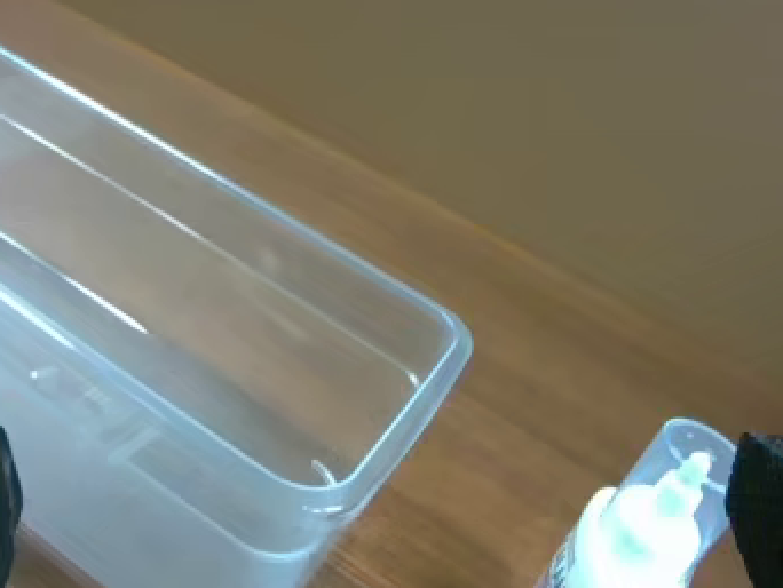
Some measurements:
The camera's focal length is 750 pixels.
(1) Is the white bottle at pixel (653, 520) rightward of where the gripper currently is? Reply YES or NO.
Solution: YES.
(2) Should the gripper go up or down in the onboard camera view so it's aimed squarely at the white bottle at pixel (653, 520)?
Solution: Down, toward the white bottle at pixel (653, 520).
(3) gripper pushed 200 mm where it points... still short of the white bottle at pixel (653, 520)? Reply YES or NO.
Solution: NO.
